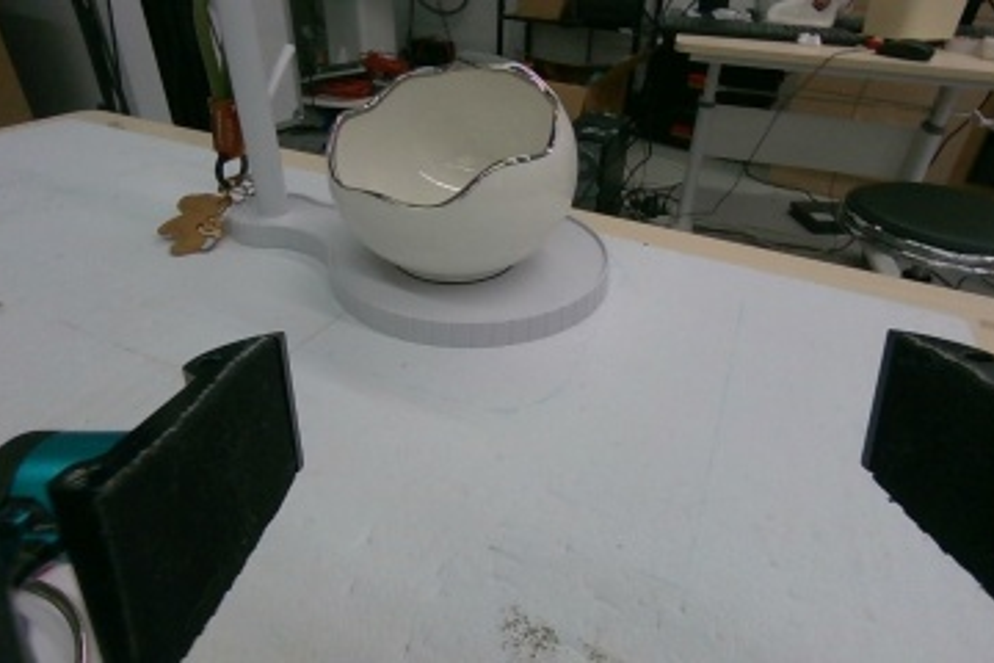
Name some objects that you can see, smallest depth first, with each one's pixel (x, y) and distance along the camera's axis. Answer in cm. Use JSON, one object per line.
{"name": "white stand", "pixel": [553, 291], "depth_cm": 32.9}
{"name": "white ceramic bowl", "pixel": [448, 175], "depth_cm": 36.9}
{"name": "gingerbread man keychain", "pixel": [200, 222], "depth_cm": 38.6}
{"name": "cardboard box", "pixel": [583, 89], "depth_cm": 242.2}

